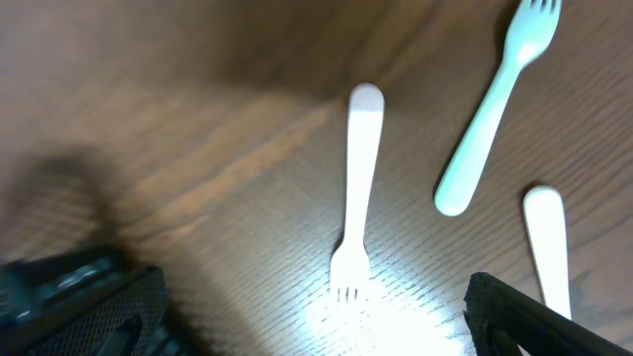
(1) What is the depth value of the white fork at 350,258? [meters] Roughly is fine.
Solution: Around 0.22 meters.
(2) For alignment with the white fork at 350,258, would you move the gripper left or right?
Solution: It's right for the white fork at 350,258.
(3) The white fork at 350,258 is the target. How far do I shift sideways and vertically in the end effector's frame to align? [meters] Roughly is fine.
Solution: Shift 0.02 meters right and 0.07 meters down.
